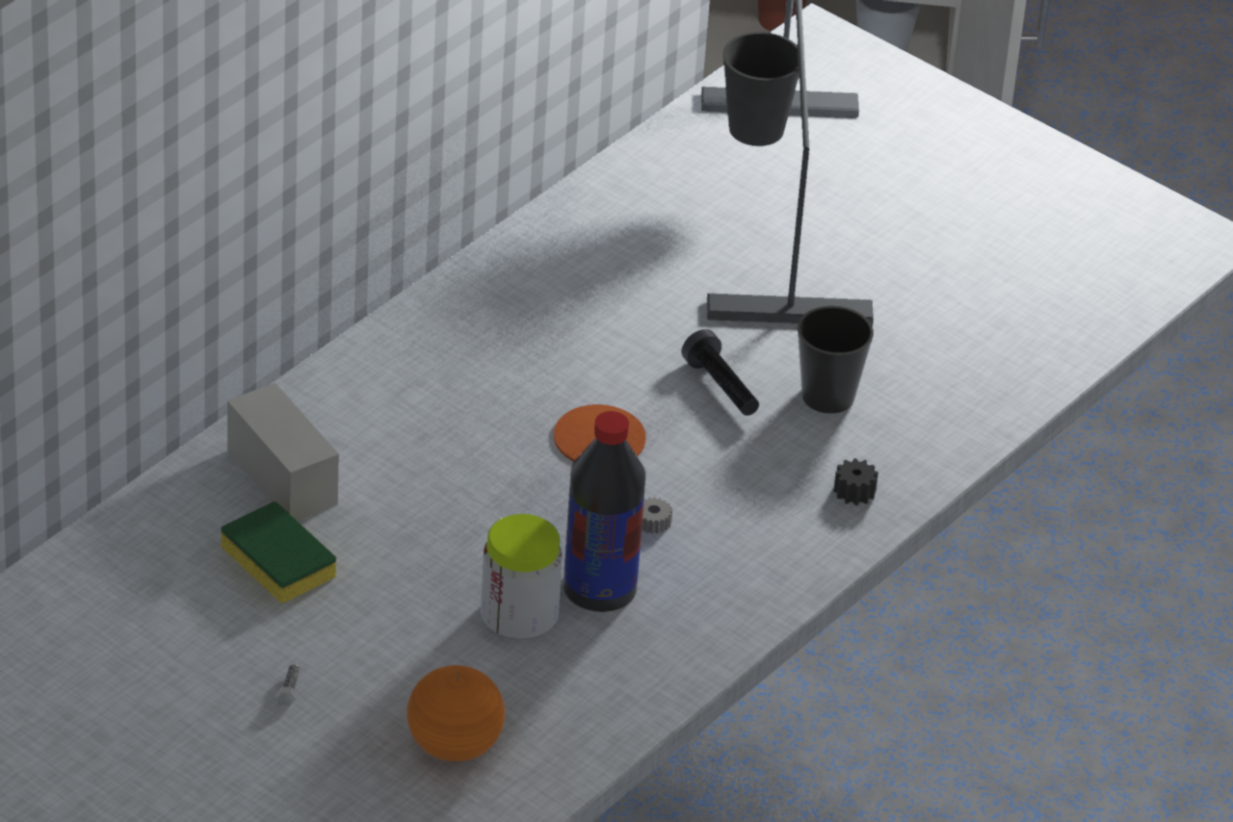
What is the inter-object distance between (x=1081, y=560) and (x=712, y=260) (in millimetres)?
1213

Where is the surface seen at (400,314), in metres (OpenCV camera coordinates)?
(-0.207, -0.093, 4.654)

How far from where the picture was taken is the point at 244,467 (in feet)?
14.66

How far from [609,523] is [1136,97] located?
2399 mm

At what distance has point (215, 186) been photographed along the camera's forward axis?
15.086 feet

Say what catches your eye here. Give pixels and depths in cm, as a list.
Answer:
- cup (832,356): 451.9 cm
- gear (656,515): 443.4 cm

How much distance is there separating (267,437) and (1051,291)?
81.9cm

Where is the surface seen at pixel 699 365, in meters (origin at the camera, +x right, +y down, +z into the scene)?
(0.079, -0.043, 4.614)

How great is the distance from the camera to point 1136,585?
5.79m

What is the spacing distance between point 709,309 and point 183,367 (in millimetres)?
512

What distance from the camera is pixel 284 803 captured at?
415.3 centimetres

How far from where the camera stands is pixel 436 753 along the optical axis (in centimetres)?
417.1

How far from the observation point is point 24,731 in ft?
13.79

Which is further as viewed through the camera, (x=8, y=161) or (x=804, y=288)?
(x=804, y=288)

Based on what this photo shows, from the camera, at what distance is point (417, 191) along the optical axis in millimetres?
4895

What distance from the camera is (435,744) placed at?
4162mm

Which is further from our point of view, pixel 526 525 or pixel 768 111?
pixel 768 111
